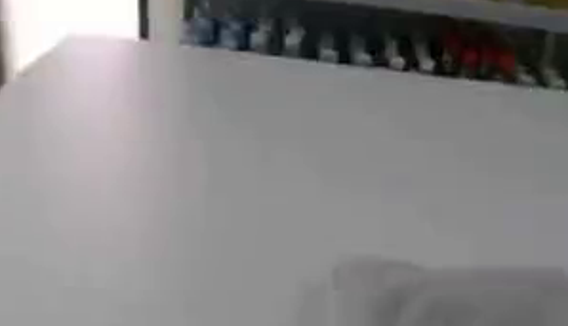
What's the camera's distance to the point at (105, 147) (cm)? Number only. 39.9
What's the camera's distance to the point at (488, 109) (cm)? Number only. 52.1
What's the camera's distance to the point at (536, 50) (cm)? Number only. 150.0
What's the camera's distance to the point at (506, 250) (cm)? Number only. 33.1
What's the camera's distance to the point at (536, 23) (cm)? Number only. 127.6
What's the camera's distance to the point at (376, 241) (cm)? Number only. 32.8
